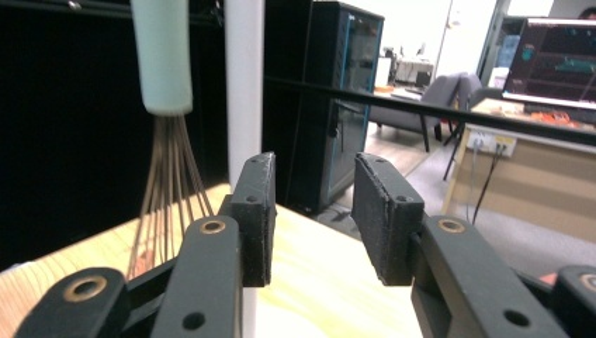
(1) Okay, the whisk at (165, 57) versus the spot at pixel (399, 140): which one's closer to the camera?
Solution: The whisk at (165, 57)
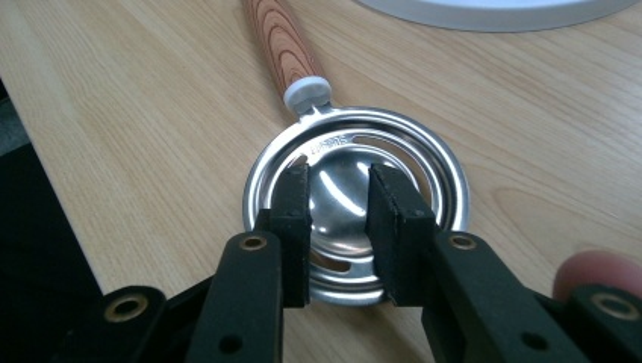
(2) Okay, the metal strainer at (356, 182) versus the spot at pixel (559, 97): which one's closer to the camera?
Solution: The metal strainer at (356, 182)
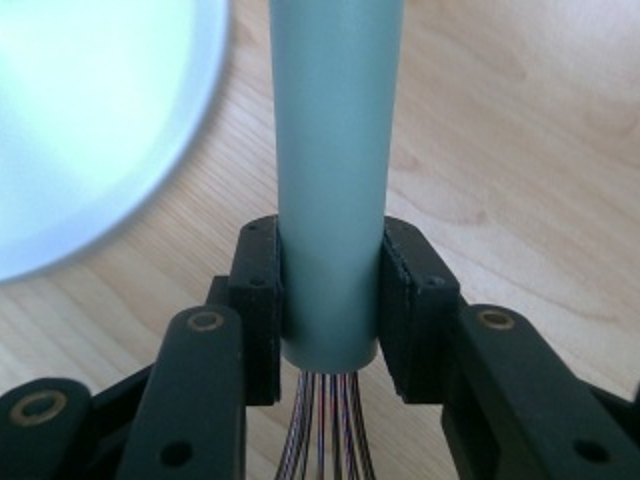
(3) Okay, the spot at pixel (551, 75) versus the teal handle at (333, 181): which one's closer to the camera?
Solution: The teal handle at (333, 181)
